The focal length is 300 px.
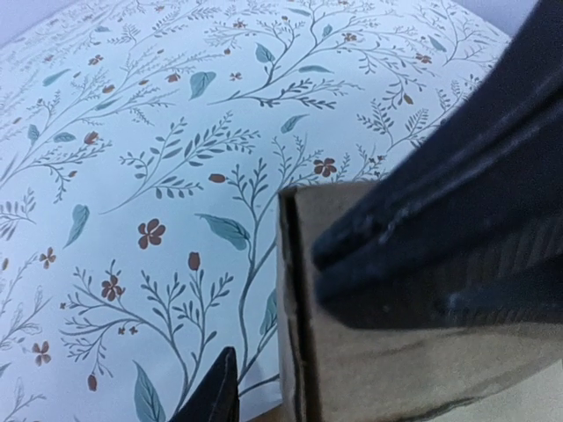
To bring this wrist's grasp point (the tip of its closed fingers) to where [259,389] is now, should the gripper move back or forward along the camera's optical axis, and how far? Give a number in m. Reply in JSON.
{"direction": "forward", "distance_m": 0.023}

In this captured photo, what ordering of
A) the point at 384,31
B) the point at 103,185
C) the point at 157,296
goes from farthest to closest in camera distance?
the point at 384,31, the point at 103,185, the point at 157,296

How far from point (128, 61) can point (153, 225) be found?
16.9cm

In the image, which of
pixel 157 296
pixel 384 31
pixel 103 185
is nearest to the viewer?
pixel 157 296

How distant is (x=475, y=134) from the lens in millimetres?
27

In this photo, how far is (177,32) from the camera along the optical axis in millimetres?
245

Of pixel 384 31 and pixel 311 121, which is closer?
pixel 311 121

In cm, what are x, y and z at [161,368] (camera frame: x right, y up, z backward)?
(-5.4, -7.4, -11.7)

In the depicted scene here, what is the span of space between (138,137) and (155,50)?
4.27 inches

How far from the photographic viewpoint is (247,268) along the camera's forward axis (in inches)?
5.62

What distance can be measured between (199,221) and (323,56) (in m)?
0.174

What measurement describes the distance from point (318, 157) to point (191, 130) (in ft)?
0.269

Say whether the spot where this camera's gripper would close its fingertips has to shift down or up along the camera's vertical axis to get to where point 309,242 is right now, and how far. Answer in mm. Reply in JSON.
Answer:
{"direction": "up", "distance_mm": 46}

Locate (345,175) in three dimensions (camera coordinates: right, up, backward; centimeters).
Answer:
(3.9, 1.8, -17.1)

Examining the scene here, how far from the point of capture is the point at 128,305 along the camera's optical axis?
129mm

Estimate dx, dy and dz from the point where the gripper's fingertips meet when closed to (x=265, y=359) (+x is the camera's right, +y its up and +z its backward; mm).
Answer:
(-6, -16, -30)

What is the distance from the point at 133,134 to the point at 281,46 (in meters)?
0.145

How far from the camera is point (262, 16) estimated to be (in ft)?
0.860

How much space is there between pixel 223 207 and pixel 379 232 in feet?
0.429

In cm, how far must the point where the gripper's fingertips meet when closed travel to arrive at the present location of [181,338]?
5.6

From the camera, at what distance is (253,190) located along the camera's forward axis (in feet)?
0.537

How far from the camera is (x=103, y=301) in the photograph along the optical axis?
0.129m

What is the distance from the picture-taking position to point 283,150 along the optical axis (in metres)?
0.178

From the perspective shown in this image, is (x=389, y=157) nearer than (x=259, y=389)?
No

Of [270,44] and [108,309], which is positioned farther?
[270,44]

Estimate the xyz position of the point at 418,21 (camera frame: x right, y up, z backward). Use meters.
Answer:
(0.169, 0.224, -0.290)

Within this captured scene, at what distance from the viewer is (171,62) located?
21.9 centimetres
